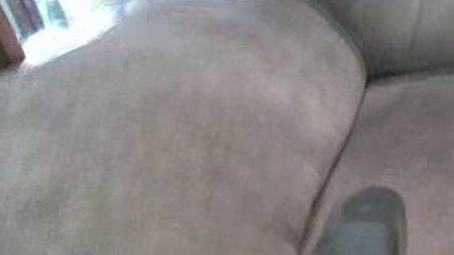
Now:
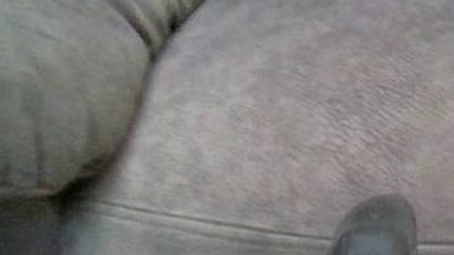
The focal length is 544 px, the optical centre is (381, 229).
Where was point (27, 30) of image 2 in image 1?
out of view
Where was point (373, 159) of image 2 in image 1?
out of view
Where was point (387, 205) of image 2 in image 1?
on the gripper
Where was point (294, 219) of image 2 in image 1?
out of view
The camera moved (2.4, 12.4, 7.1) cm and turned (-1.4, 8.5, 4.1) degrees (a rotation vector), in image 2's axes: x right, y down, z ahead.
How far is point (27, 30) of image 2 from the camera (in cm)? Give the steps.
In image 1: out of view, so can't triangulate
Estimated depth ~ 23.5 cm
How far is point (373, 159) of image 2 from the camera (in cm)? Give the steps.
In image 1: out of view, so can't triangulate
Estimated depth ~ 28.7 cm
